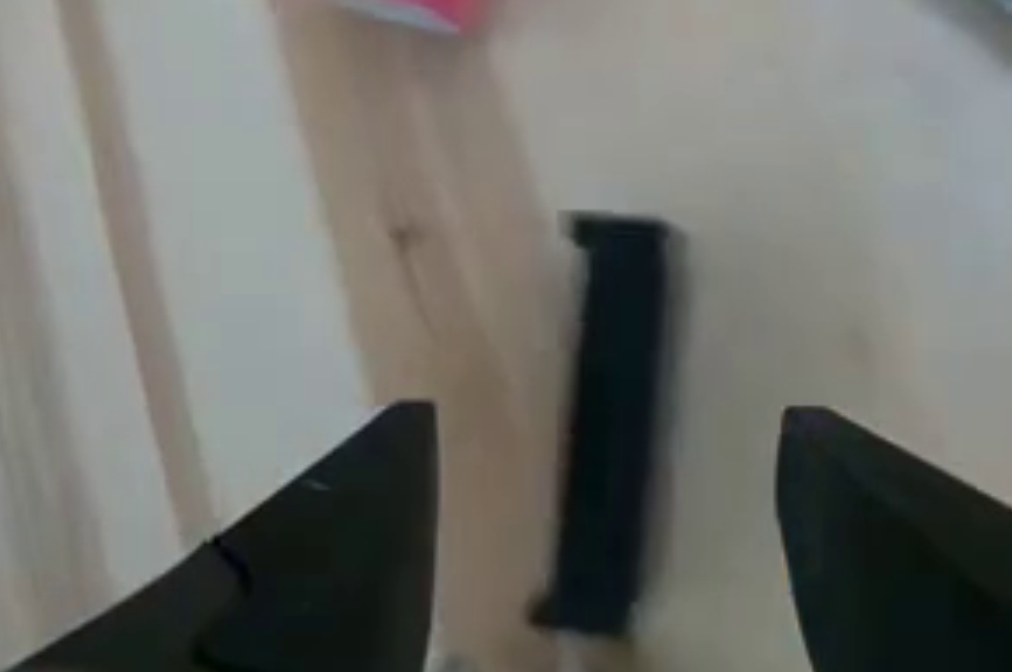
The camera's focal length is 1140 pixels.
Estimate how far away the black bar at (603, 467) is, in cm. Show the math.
True size ≈ 7.1 cm
Edges: (587, 634), (628, 219)
Apparent size = √((628 - 587)² + (634 - 219)²) = 417 px
Distance from the camera = focal length × true size / apparent size = 1140 × 7.1 / 417 = 19.4 cm
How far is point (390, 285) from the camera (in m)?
0.208
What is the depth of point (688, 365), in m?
0.195
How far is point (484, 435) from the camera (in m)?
0.202
